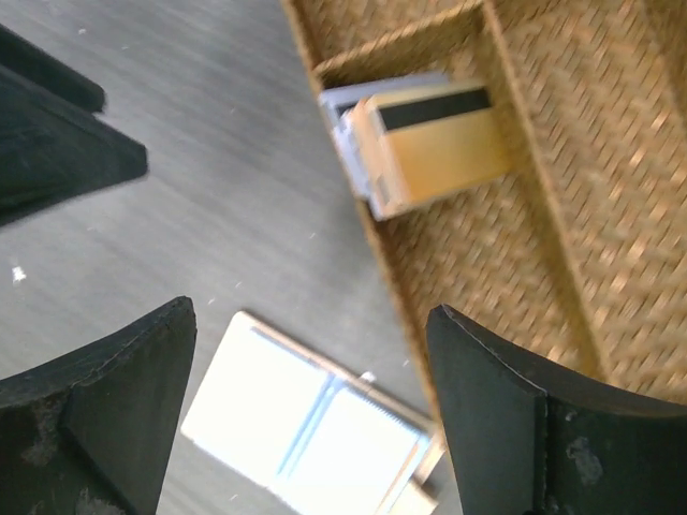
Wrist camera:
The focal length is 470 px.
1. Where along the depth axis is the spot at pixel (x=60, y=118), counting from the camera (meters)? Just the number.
0.144
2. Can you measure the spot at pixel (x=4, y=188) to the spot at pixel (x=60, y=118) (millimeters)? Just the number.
29
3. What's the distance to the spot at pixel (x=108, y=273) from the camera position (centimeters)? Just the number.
32.9
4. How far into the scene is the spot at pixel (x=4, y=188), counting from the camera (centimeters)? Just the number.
14.3
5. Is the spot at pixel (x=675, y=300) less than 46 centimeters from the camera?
yes
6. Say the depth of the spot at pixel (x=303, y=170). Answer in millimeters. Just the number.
293
